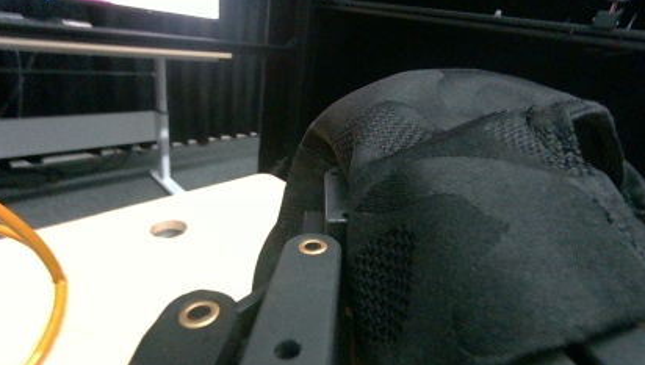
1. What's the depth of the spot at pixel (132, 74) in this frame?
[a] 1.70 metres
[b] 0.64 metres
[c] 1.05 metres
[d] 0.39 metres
[a]
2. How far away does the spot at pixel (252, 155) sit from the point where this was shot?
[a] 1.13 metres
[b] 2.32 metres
[b]
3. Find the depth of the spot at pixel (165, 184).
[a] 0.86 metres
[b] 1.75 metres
[b]
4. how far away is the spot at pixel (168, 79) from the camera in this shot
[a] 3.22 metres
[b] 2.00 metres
[b]
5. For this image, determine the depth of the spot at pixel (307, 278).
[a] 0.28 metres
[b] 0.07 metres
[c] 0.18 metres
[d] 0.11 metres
[b]
